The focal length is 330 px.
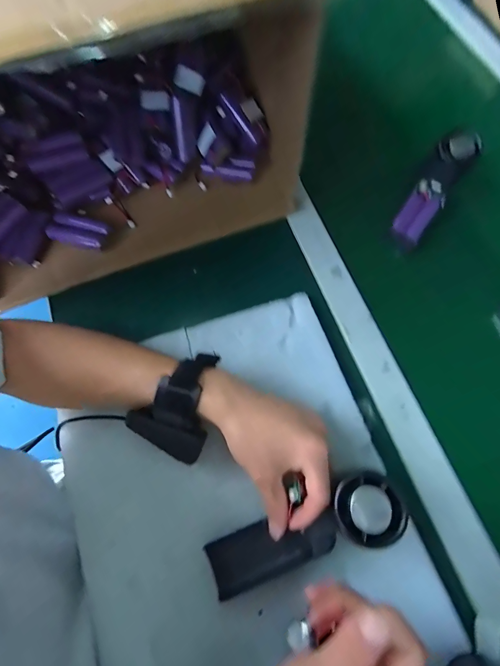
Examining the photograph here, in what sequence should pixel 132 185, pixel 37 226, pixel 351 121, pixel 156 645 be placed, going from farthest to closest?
pixel 351 121, pixel 132 185, pixel 37 226, pixel 156 645

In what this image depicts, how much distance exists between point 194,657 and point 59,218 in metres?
0.44

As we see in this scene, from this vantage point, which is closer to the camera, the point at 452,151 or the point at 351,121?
the point at 452,151

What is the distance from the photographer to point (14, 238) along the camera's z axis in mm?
368

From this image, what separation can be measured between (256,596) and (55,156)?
480mm

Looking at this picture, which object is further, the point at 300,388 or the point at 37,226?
the point at 37,226

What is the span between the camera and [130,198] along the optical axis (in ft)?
1.37

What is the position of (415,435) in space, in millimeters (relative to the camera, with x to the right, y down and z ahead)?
(173, 108, 349)

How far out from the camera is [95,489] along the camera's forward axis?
1.024 feet

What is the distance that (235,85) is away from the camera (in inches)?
15.60

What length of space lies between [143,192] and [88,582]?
0.41m

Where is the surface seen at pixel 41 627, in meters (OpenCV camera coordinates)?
(-0.142, 0.200, 0.226)

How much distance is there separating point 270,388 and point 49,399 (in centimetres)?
20.5

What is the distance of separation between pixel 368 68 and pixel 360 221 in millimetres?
322

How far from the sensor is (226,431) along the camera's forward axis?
0.26 metres

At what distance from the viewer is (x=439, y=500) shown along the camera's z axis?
1.091 feet

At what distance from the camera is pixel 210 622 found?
0.862ft

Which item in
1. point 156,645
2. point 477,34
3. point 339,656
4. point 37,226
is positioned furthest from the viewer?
point 477,34

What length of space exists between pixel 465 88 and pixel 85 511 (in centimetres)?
97.6

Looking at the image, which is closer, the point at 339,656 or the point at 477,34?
the point at 339,656

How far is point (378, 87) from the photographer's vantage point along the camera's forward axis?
726 mm

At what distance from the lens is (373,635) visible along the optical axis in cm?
18.3

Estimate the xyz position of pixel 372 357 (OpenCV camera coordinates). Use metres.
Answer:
(0.135, 0.027, 0.367)
